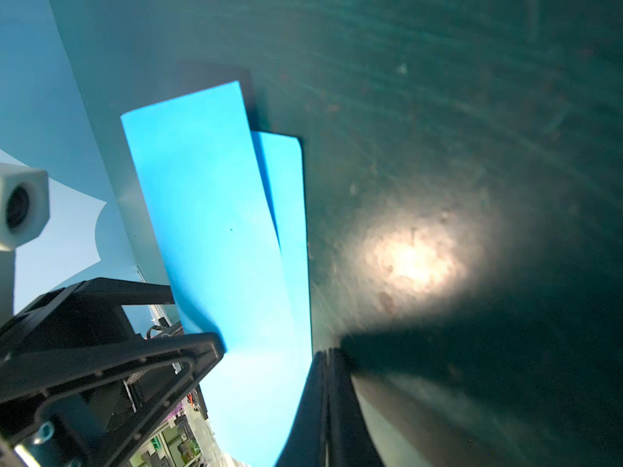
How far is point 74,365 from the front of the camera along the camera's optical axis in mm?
105

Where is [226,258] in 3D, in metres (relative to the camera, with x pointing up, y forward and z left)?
(-0.009, 0.112, 0.035)

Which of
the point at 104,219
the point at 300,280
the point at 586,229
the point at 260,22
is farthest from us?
the point at 104,219

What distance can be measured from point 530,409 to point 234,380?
133 mm

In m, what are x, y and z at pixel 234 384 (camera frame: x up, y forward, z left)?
(-0.075, 0.147, 0.041)

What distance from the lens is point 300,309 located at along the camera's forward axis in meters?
0.10

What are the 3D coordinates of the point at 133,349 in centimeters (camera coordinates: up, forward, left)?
(-4.5, 11.5, 7.4)

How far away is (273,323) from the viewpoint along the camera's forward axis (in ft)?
0.37

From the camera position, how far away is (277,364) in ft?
0.40

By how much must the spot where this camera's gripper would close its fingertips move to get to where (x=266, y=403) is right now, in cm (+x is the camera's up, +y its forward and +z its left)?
(-3.5, 4.1, 2.5)

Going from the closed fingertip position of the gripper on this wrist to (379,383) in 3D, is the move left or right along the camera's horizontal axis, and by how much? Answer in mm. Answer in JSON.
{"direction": "right", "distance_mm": 18}

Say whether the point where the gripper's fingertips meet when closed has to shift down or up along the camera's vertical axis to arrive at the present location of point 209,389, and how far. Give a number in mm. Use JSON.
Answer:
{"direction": "down", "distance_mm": 42}

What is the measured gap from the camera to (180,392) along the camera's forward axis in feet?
0.43

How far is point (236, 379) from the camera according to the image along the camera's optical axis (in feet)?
0.47

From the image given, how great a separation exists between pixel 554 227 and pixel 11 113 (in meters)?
0.73

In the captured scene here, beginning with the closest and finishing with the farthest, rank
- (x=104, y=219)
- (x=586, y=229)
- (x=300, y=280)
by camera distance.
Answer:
(x=586, y=229) → (x=300, y=280) → (x=104, y=219)

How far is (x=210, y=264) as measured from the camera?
0.386 feet

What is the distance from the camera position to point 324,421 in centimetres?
6.8

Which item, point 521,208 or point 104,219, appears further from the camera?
point 104,219

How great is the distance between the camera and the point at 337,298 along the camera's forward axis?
0.09 metres

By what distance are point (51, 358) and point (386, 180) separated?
13.6cm

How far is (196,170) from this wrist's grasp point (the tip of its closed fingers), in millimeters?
81

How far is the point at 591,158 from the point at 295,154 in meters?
0.06

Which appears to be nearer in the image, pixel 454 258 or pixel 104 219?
pixel 454 258

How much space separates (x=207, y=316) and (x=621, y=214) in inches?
5.56

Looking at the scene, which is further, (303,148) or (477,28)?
(303,148)

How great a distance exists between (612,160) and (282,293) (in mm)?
93
